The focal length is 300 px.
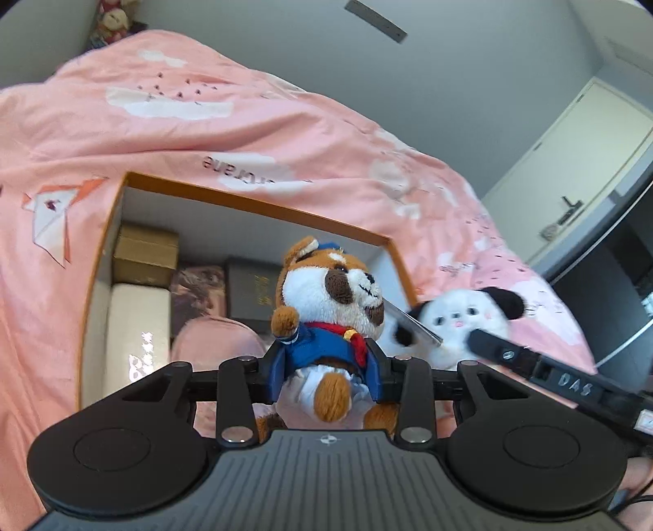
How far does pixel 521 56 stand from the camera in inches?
57.59

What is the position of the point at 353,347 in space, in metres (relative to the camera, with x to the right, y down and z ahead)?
(0.011, 0.032, 0.128)

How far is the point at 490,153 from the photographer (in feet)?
6.945

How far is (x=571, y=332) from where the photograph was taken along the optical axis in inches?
16.34

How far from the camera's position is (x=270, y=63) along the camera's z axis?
1.539 meters

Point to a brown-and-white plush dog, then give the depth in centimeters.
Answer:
(331, 302), 14.2 centimeters

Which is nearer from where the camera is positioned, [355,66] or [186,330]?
[186,330]

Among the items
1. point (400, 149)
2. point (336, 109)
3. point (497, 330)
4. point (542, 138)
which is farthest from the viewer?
point (542, 138)

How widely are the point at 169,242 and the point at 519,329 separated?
0.488 meters

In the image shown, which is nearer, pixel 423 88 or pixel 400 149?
pixel 400 149

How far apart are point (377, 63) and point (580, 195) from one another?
1703 millimetres

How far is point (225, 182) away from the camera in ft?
1.308

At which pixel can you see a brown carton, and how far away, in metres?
[144,255], 0.229 metres

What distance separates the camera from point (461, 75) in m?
1.640

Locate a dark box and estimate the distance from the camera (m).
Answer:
[253, 286], 0.309 m

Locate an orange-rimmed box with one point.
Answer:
[135,178]

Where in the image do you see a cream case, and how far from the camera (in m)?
[139,322], 0.221 m

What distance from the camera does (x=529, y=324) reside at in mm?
409

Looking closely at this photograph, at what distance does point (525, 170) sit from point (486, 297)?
2.584m

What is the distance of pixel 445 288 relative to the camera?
0.619 meters

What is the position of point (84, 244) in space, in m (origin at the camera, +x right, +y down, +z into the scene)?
(-0.241, -0.029, 0.230)

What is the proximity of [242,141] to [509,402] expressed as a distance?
0.473m
